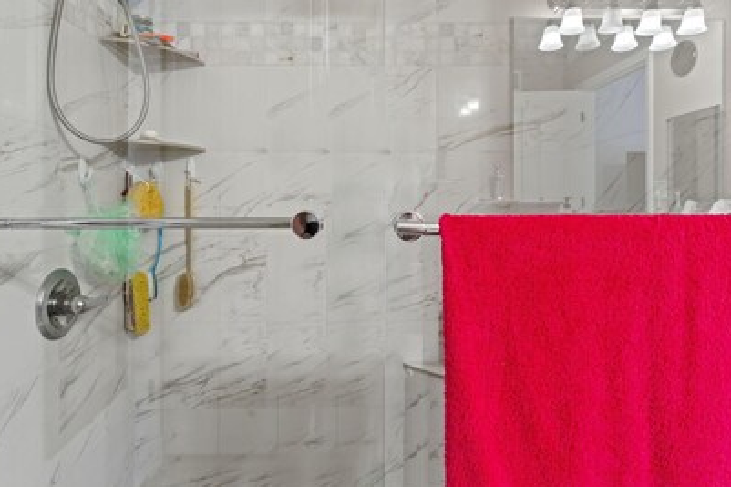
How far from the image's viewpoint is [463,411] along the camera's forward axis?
0.80 meters

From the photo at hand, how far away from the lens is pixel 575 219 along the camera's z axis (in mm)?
813

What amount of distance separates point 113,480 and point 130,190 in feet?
1.61

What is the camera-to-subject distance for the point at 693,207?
3.01 ft

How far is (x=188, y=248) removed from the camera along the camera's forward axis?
0.95 meters

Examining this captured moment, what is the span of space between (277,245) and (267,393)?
0.25 meters

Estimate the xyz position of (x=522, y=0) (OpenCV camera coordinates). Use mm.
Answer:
(253, -393, 912)

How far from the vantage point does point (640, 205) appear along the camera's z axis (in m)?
0.92

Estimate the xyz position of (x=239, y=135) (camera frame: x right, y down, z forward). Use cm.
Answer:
(-21, -18, 94)

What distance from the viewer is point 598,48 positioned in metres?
0.92

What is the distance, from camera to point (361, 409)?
988mm

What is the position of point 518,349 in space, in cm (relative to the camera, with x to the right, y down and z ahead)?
(21, 14, 81)

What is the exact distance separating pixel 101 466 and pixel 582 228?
878mm

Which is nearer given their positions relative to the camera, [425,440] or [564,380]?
[564,380]

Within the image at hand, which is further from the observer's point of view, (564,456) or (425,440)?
(425,440)

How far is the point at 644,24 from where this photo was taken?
3.00 feet

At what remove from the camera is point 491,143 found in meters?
0.93

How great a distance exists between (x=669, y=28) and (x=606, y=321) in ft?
1.61

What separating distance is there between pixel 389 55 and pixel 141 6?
410 millimetres

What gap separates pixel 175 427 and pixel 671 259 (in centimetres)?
81

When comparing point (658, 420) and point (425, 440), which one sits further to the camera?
point (425, 440)
